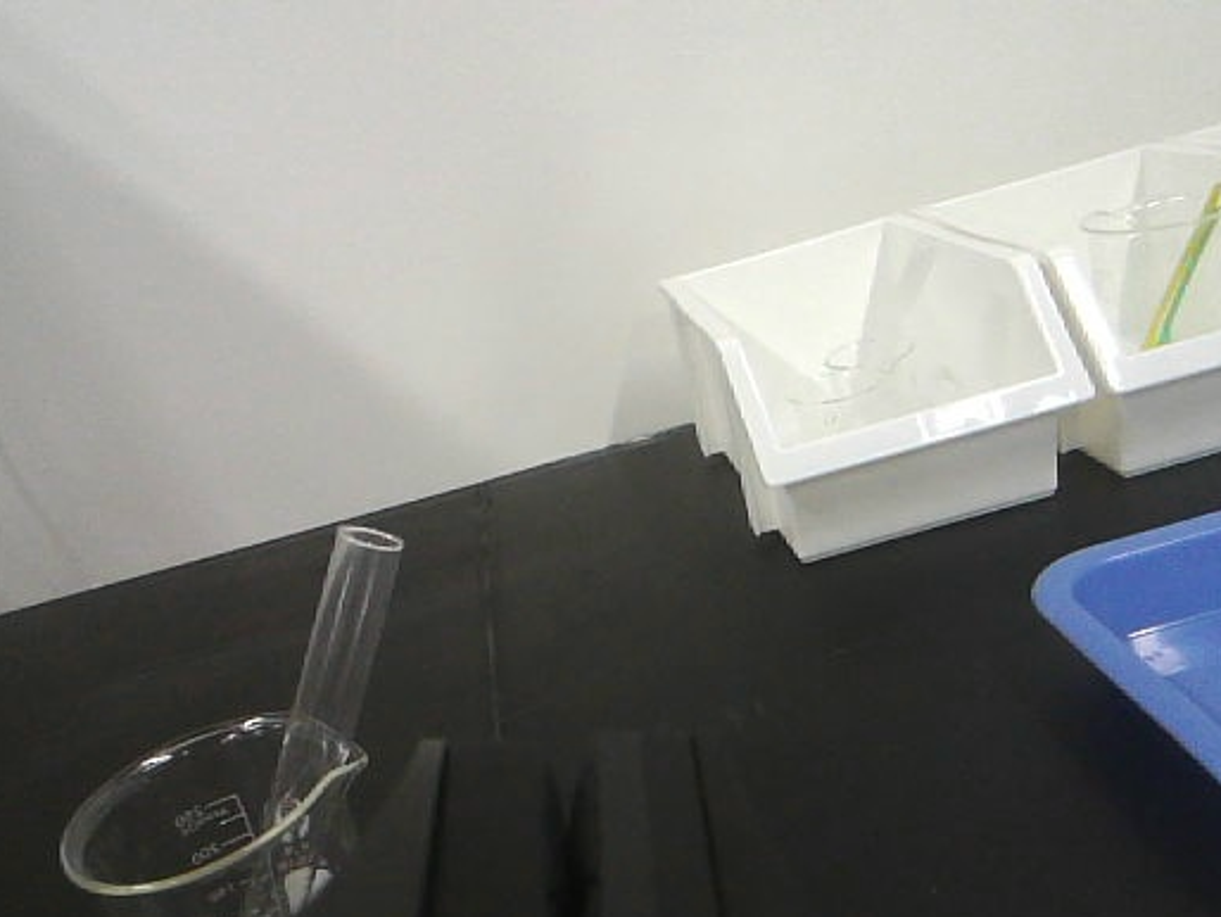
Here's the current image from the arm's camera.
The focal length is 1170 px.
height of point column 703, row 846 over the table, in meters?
0.201 metres
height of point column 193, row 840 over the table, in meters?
0.068 metres
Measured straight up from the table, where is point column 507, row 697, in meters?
0.000 metres
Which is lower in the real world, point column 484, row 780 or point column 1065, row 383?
point column 1065, row 383
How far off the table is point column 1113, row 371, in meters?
0.063 metres
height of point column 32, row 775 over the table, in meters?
0.000 metres
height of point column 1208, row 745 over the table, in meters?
0.031 metres
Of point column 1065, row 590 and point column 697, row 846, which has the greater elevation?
point column 697, row 846
